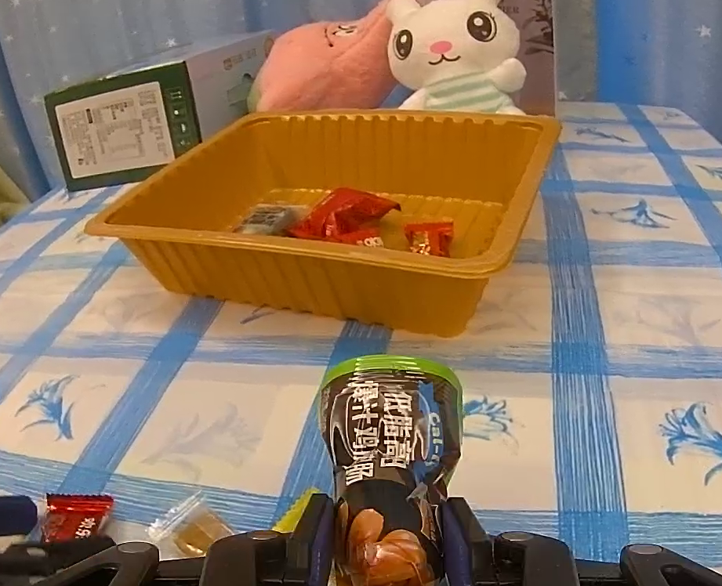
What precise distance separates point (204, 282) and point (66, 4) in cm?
107.4

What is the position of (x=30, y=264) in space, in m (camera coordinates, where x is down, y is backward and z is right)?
(-0.035, -0.488, -0.309)

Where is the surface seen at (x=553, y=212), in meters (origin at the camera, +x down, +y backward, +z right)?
(-0.063, -0.422, 0.142)

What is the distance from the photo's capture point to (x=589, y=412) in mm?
252

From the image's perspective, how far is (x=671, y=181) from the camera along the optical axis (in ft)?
1.505

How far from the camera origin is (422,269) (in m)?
0.260

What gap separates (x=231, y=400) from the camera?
295 mm

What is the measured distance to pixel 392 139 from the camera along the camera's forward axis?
45.1 centimetres

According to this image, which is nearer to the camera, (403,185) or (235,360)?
(235,360)

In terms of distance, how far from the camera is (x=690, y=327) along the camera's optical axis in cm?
29.2

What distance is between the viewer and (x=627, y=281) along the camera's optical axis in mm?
338

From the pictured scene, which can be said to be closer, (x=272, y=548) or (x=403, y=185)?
(x=272, y=548)

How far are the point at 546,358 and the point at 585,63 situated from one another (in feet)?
1.898

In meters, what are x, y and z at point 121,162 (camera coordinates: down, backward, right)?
(-0.154, -0.619, -0.271)

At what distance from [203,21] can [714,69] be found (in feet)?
2.578

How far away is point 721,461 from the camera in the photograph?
0.698ft

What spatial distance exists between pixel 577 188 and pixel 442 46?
0.170 m

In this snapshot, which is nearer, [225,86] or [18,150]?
[225,86]

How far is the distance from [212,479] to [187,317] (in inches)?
5.71

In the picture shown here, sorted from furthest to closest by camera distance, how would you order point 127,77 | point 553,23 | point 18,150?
point 18,150 → point 127,77 → point 553,23

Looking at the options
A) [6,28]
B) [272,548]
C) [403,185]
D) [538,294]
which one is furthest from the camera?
[6,28]

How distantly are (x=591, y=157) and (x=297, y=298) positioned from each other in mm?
339

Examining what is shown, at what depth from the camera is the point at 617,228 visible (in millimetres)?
392
